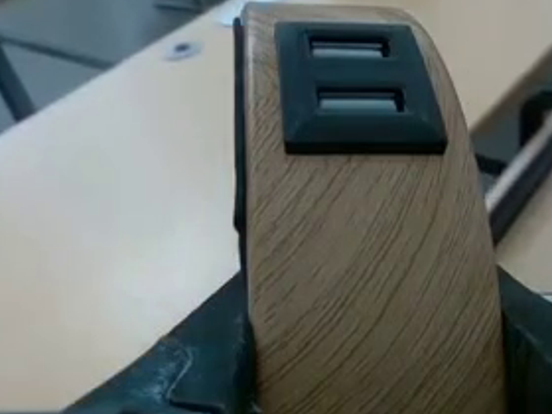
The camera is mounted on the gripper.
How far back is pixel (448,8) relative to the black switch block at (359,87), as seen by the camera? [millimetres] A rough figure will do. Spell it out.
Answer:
Nine hundred seventy-one millimetres.
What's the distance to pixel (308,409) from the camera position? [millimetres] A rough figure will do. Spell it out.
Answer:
Seventy-nine millimetres.
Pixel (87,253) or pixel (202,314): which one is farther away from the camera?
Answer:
Pixel (87,253).
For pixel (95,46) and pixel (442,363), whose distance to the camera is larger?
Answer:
Pixel (95,46).
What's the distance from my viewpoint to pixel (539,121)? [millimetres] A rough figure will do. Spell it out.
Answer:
Seven hundred fifteen millimetres.
